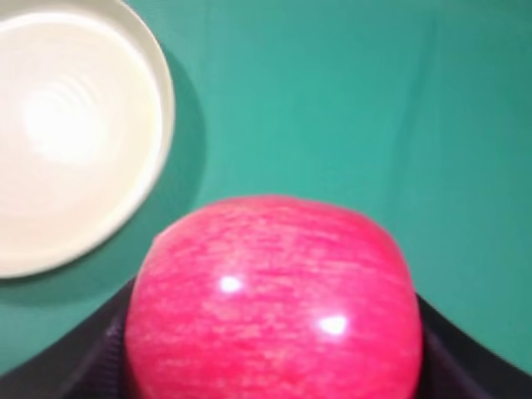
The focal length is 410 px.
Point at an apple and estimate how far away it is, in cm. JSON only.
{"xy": [268, 297], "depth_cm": 7.3}
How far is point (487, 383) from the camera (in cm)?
7.0
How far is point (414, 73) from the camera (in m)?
0.25
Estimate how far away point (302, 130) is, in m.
0.25
